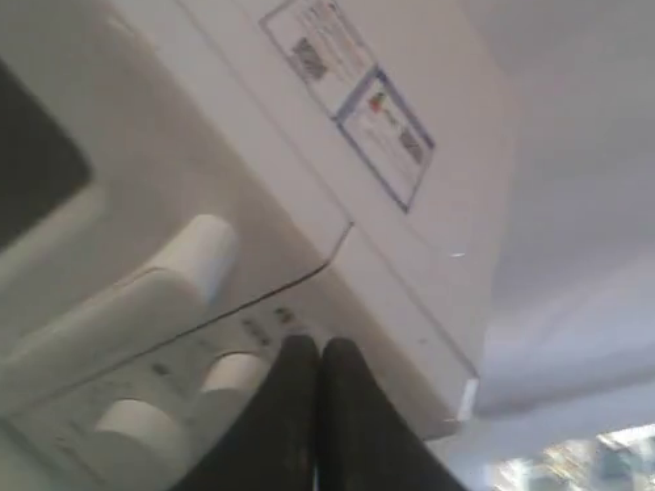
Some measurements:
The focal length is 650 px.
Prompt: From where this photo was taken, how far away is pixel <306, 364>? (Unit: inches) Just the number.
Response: 4.1

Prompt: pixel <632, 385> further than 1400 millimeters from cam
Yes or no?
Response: no

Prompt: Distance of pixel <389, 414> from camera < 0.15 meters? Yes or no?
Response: yes

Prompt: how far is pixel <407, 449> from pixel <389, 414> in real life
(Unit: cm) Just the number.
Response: 1.0

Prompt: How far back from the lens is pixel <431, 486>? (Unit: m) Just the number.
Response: 0.074

